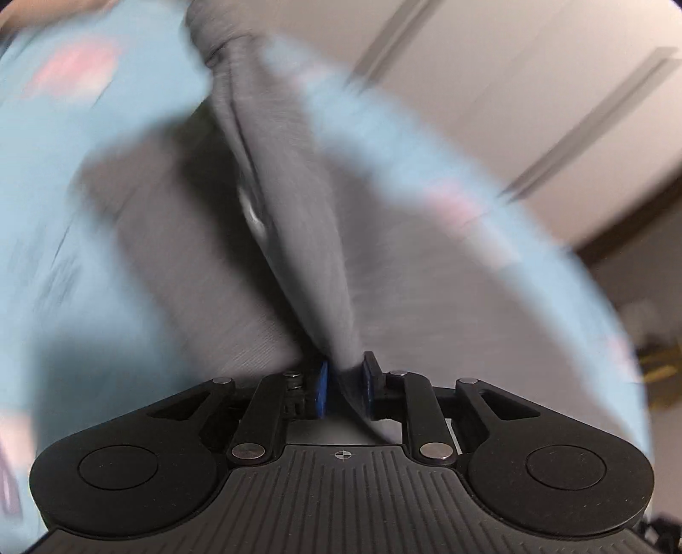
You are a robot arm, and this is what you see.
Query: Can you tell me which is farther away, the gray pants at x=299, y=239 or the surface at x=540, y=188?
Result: the surface at x=540, y=188
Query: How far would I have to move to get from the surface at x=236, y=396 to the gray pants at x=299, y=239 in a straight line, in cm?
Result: 7.9 cm
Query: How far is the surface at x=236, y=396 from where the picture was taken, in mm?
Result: 86 mm
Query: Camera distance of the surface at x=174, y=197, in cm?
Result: 16.1 cm
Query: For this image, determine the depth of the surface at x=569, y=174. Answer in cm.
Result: 102.4 cm
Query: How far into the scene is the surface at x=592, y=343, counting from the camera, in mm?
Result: 407 mm
